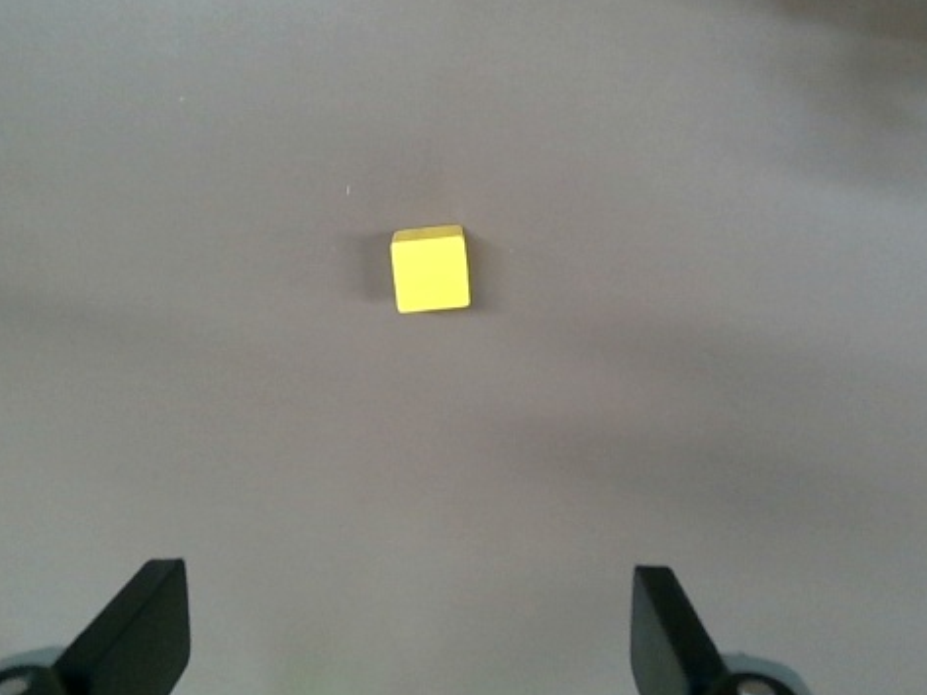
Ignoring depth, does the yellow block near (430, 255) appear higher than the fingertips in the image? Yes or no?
Yes

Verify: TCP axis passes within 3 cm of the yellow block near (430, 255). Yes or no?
No

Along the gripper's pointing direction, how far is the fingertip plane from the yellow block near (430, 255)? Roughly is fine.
0.35 m

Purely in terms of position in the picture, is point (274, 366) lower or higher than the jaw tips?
Higher

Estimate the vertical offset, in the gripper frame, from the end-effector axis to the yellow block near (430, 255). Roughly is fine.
0.05 m up

